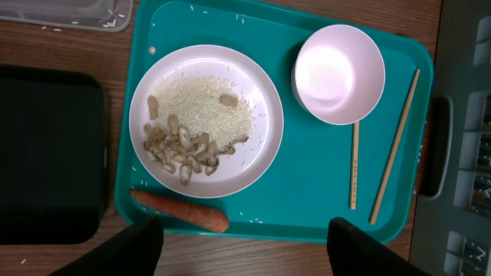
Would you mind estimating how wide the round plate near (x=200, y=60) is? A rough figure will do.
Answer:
0.19 m
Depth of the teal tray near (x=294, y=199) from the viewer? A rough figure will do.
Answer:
0.35 m
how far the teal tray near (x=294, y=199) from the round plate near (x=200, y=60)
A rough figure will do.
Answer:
0.23 m
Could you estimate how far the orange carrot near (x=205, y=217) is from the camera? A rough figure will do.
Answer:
0.30 m
